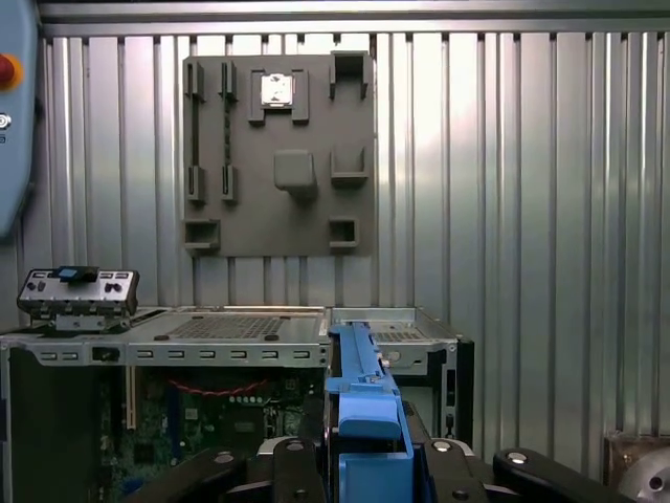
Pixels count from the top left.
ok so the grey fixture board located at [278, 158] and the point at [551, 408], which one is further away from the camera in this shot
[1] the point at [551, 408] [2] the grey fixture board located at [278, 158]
[1] the point at [551, 408]
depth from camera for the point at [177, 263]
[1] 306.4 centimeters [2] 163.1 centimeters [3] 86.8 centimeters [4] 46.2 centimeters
[4] 46.2 centimeters
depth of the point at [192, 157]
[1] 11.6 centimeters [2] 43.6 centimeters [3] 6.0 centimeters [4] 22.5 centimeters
[2] 43.6 centimeters
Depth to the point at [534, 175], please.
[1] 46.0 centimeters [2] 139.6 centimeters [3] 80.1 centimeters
[1] 46.0 centimeters
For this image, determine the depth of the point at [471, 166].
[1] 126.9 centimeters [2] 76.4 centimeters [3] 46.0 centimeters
[3] 46.0 centimeters
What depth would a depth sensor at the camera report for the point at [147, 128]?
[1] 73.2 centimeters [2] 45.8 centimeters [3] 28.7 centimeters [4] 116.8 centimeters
[2] 45.8 centimeters
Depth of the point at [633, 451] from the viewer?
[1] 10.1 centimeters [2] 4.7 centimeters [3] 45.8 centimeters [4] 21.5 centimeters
[3] 45.8 centimeters
